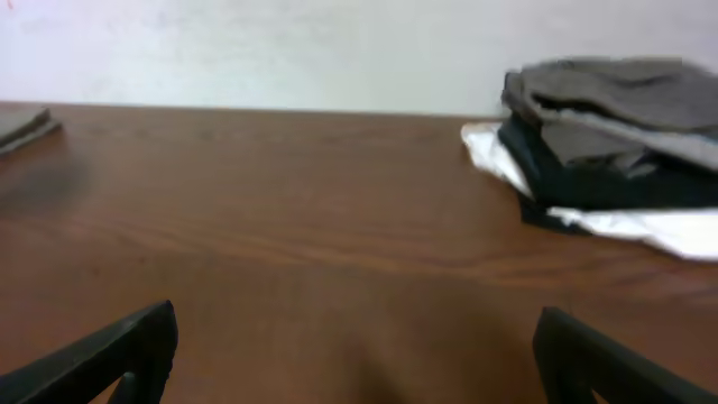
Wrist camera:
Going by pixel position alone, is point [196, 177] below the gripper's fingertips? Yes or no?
no

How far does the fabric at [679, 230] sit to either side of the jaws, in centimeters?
26.9 centimeters right

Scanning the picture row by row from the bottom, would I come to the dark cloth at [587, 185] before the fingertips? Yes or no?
no

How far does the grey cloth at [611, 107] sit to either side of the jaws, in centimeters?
22.7 centimeters right

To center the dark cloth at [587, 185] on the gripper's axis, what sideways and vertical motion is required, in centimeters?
20.5 centimeters right, then 5.1 centimeters down

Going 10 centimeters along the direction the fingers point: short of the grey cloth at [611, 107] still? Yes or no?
yes

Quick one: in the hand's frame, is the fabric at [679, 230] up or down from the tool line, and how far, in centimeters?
7.7 centimeters down

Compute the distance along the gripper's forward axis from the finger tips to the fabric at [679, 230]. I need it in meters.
0.194 meters

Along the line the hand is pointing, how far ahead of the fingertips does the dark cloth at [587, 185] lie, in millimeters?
228 millimeters

